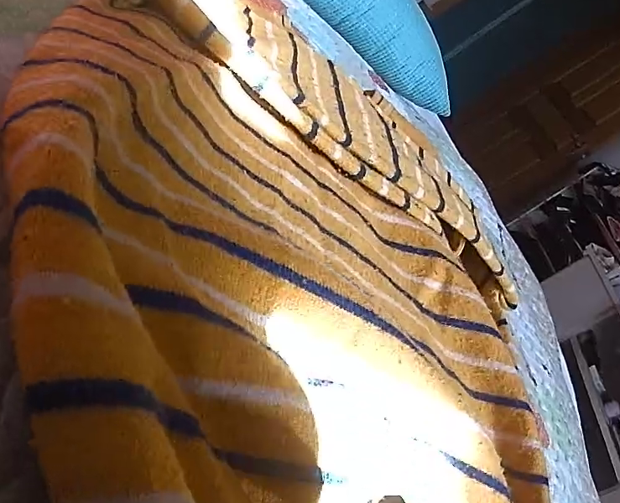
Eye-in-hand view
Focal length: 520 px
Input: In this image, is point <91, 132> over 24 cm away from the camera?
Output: No
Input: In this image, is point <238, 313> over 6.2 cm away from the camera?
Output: Yes
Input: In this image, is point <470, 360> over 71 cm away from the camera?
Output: No
